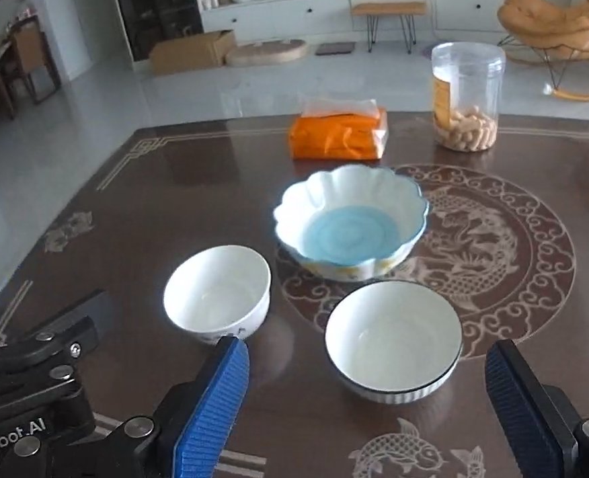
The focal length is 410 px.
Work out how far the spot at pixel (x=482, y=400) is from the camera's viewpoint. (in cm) 31.6 centimetres
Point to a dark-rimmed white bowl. (x=393, y=339)
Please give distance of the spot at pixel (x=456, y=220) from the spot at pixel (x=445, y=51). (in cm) 27.2 centimetres
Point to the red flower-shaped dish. red flower-shaped dish not found
